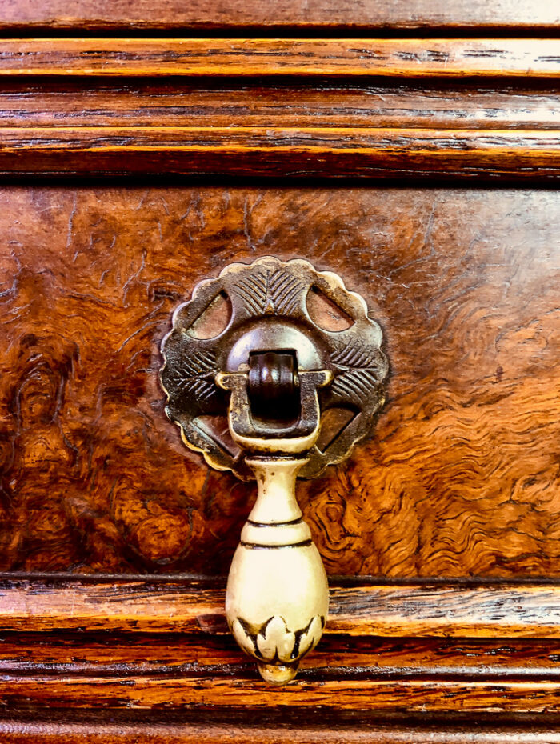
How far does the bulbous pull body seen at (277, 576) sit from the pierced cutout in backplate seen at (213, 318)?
Approximately 5.1 cm.
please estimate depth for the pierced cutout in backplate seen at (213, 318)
17.8 cm, roughly.
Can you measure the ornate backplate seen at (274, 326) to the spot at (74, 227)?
approx 4.2 cm
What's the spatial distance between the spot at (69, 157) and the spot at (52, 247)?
I get 1.7 cm.
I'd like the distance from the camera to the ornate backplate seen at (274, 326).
I'd estimate 17.6 cm.
